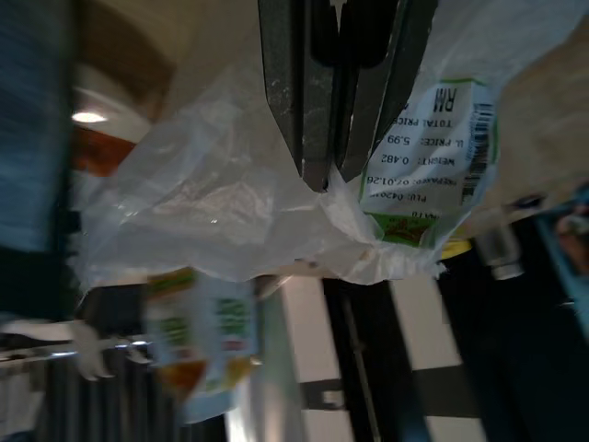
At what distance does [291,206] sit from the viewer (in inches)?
5.38

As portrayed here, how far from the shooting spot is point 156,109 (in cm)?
22.1

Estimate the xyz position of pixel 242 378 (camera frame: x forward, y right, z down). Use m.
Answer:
(0.339, -0.049, 0.139)

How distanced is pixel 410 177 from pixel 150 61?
0.494ft

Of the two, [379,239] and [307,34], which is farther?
[379,239]

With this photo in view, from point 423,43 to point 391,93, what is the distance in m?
0.010

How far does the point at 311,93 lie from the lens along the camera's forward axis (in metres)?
0.071

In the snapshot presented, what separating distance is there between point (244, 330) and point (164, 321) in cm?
7.5

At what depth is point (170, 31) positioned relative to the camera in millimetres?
183

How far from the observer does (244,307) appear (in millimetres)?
357

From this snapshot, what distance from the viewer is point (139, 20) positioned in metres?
0.178

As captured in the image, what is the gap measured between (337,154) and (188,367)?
0.878 ft

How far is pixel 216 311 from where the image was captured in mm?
328

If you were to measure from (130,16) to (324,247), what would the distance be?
0.148 m

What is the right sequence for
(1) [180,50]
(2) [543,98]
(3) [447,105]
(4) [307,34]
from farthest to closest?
(2) [543,98], (1) [180,50], (3) [447,105], (4) [307,34]

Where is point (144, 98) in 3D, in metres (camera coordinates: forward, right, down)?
(0.212, -0.088, -0.076)

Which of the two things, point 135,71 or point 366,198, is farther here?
point 135,71

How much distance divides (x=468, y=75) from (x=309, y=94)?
0.309 ft

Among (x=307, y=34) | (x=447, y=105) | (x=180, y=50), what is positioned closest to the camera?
(x=307, y=34)

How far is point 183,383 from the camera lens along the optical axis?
0.298 m

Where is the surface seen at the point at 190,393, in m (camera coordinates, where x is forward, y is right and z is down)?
(0.295, -0.085, 0.134)

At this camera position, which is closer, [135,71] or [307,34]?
[307,34]

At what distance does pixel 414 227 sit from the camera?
13.1 cm
